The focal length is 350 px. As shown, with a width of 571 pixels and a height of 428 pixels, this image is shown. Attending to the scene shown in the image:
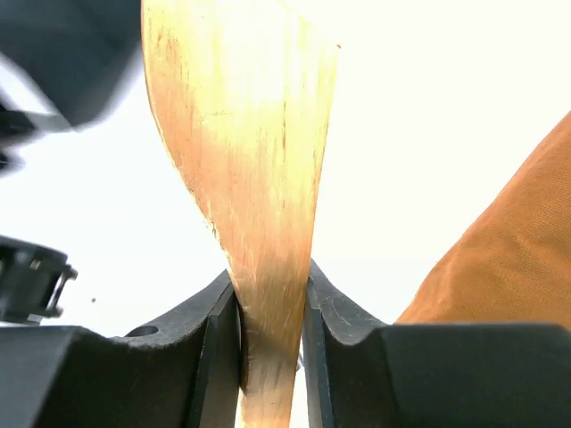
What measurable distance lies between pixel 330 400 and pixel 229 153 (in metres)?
0.057

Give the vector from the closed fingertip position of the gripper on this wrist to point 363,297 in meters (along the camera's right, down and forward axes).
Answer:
(0.112, 0.094, 0.343)

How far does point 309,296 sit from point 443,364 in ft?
0.221

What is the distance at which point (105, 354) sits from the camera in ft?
0.126

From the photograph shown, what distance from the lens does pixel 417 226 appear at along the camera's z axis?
463mm

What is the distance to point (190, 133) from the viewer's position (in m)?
0.081

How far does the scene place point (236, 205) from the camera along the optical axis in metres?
0.091

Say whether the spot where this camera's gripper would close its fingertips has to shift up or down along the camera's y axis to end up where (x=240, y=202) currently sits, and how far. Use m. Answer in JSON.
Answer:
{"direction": "up", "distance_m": 0.023}

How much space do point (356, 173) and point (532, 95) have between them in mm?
263

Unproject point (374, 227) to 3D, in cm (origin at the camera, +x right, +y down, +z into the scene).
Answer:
(12.9, 1.7, 52.3)

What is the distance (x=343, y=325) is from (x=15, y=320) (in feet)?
1.443

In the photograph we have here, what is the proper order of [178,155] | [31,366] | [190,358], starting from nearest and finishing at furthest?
[31,366] < [190,358] < [178,155]

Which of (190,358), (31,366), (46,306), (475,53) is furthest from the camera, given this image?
(475,53)

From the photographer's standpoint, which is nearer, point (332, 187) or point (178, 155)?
point (178, 155)

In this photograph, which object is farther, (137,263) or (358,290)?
(137,263)

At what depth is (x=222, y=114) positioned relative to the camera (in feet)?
0.267

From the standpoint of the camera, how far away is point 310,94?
0.088 metres

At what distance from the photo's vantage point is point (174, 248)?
2.668ft

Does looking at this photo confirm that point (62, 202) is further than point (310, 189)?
Yes

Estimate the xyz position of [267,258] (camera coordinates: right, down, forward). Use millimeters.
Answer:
(-6, 12, 101)

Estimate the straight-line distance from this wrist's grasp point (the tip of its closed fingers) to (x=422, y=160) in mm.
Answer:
411

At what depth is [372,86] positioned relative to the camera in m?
0.647

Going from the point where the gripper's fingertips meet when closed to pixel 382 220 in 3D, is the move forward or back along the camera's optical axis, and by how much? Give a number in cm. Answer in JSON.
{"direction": "forward", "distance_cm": 36.6}

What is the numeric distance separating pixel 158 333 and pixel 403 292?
1.375ft

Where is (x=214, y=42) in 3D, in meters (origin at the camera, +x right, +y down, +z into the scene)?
(-0.016, -0.037, 0.075)

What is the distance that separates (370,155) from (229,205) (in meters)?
0.525

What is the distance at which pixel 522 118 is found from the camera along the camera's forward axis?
40.6 cm
